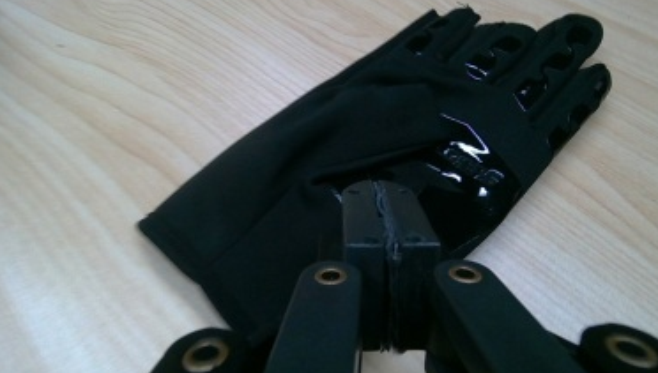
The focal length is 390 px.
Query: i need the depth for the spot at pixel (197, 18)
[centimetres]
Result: about 22.3 centimetres
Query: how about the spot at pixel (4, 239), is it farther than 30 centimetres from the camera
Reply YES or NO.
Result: NO
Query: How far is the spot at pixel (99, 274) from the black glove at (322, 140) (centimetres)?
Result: about 9.8 centimetres
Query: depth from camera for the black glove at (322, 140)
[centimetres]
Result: about 15.0 centimetres
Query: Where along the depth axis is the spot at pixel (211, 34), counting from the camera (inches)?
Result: about 8.5 inches
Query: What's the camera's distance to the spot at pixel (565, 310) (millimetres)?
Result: about 132 millimetres
